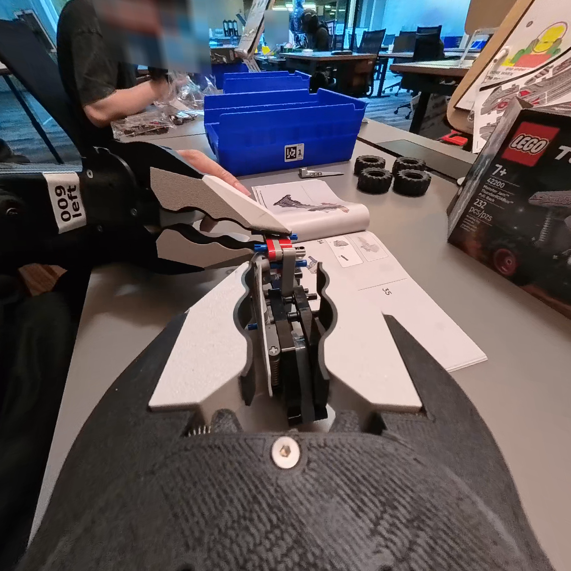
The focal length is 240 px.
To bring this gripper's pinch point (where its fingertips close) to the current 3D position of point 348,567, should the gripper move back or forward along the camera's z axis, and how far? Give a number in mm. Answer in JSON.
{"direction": "back", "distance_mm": 116}

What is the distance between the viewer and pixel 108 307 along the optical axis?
236 millimetres

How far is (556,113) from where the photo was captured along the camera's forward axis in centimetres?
19.6

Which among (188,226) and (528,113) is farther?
(528,113)

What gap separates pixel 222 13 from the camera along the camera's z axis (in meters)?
4.131

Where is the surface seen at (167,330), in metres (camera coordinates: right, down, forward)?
(-0.041, 0.016, 0.084)

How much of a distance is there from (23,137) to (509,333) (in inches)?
201.95

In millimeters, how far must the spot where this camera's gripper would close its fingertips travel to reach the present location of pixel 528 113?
257

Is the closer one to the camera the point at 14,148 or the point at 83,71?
the point at 83,71

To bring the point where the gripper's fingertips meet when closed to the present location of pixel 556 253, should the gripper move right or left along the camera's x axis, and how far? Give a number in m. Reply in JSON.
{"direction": "right", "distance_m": 0.245}

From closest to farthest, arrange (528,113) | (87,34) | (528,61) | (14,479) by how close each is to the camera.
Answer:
(14,479), (528,113), (528,61), (87,34)

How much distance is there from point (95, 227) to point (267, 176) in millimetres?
341

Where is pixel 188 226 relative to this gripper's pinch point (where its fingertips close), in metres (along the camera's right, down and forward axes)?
(-0.075, -0.031, 0.032)

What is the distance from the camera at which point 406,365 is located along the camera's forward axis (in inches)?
2.87

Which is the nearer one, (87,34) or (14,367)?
(14,367)

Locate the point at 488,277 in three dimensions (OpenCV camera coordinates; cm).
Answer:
(22.2, -0.9, 26.2)

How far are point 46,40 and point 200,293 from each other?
404.7 cm

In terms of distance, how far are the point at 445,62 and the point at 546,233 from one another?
2.456 meters

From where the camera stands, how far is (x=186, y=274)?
0.270 metres

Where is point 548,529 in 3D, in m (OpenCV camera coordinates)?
(0.139, 0.129, 0.127)

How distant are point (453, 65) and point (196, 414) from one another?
240.1cm

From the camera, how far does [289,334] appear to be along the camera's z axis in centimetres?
13.3

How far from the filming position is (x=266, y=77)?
0.793 meters

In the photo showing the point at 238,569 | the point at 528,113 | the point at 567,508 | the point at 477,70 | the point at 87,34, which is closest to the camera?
the point at 238,569

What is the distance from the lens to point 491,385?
0.180 meters

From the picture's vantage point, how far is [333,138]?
47.5 centimetres

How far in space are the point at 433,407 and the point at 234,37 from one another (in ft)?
19.308
